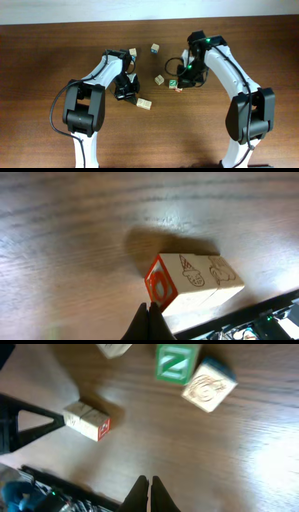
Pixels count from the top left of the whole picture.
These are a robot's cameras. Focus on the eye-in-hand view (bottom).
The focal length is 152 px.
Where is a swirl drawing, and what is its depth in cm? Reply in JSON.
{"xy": [208, 386], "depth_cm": 13.1}
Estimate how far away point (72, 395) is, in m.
0.24
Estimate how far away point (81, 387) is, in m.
0.22
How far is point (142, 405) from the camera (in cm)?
19.4
